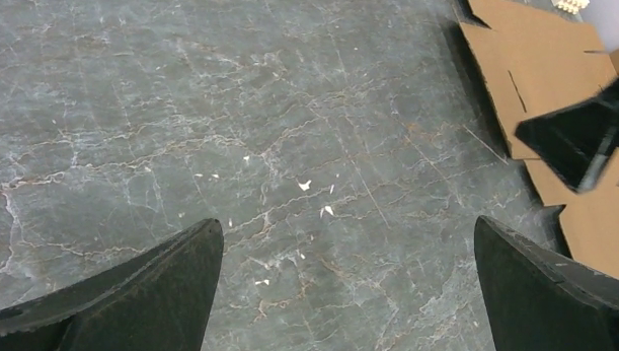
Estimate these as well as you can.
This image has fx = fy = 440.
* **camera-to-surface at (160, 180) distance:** 10.7 inches
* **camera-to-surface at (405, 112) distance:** 15.8 inches
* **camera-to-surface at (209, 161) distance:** 11.5 inches
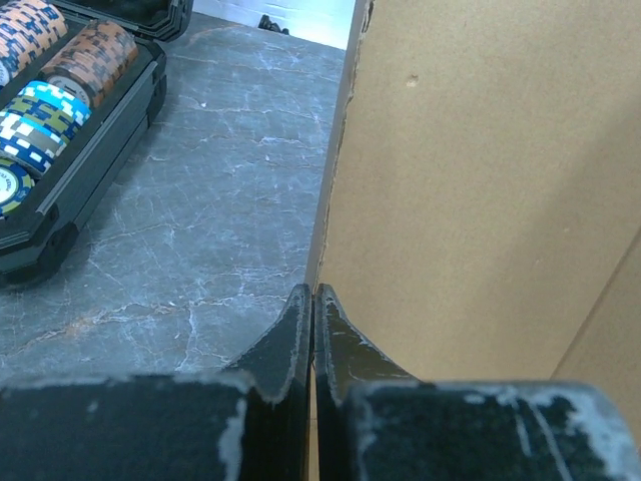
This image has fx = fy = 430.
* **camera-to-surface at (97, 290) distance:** 10.3 inches
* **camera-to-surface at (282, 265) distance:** 12.0 inches
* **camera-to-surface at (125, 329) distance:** 9.9 inches
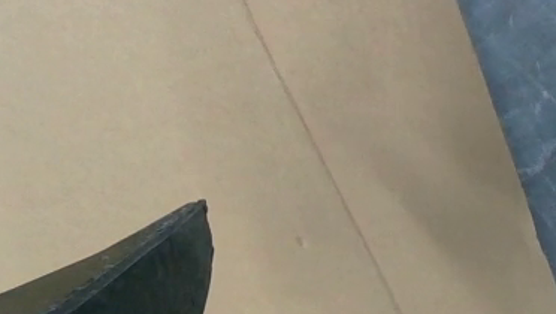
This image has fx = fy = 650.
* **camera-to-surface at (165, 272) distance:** 4.9 inches
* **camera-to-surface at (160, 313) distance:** 4.8 inches
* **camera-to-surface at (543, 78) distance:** 12.4 inches
